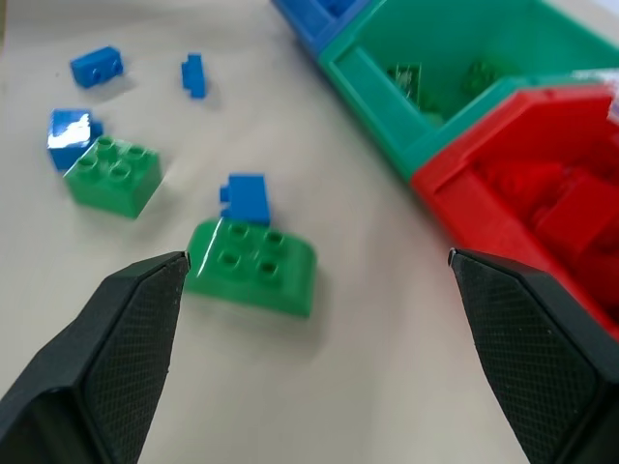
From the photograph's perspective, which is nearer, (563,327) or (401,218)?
(563,327)

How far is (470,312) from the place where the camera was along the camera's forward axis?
9.4cm

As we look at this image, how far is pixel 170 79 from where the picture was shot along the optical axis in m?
0.28

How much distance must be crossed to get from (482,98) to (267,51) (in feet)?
0.62

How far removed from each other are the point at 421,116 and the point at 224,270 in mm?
142

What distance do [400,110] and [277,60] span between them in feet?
0.45

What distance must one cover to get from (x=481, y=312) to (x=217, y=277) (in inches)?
4.21

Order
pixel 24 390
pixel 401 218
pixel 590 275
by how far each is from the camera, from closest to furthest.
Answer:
pixel 24 390
pixel 590 275
pixel 401 218

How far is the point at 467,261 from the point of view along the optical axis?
95mm

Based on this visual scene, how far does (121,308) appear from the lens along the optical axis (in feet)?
0.22

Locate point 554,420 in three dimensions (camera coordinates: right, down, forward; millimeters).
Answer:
(42, 32, 64)

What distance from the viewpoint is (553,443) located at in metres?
0.06

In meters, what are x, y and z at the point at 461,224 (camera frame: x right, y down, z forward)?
(0.081, -0.003, 0.196)

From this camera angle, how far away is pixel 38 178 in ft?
0.66

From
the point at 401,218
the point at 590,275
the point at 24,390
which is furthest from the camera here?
the point at 401,218

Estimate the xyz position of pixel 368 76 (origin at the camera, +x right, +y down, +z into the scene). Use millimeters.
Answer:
(42, -100, 247)

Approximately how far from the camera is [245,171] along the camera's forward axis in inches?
9.06

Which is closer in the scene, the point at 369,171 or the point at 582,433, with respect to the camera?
the point at 582,433

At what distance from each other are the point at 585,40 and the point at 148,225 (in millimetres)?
316

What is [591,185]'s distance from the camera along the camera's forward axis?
7.29 inches

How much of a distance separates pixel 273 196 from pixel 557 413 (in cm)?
17.6

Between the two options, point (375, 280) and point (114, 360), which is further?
point (375, 280)

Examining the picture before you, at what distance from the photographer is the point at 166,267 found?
0.09 m
